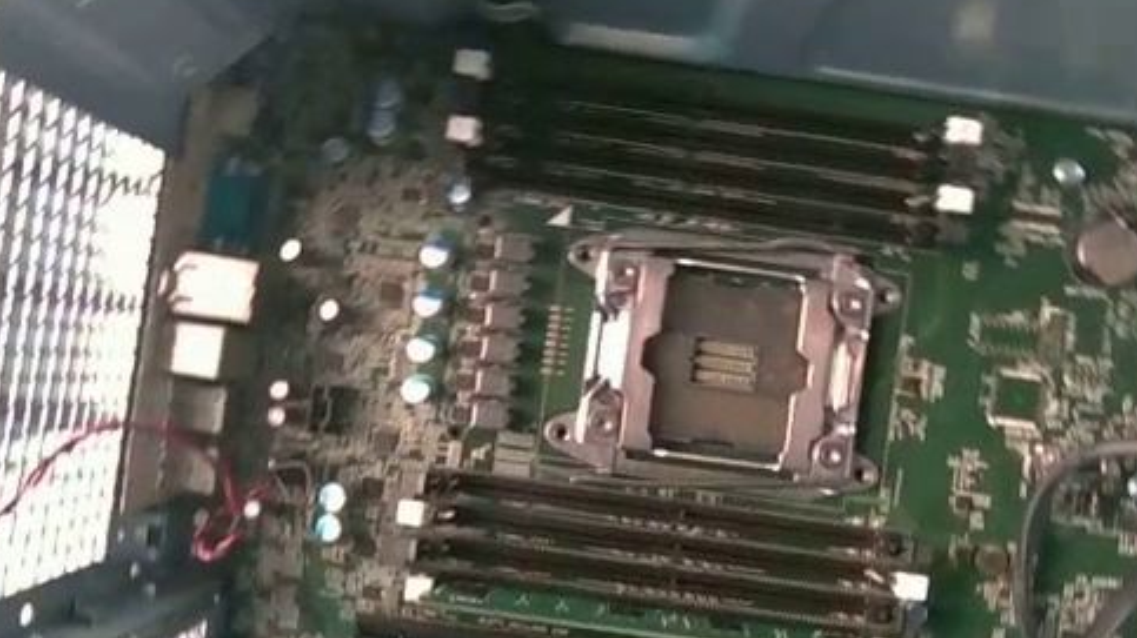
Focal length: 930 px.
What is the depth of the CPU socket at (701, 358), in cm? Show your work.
Real span ≈ 8.3 cm
Edges: (590, 350), (862, 371)
Span in the image = √((862 - 590)² + (371 - 350)²) = 273 px
Depth = focal length · real span / span in the image = 930 · 8.3 / 273 = 28.3 cm
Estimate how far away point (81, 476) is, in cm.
23.4
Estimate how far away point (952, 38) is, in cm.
24.8
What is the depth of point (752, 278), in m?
0.286
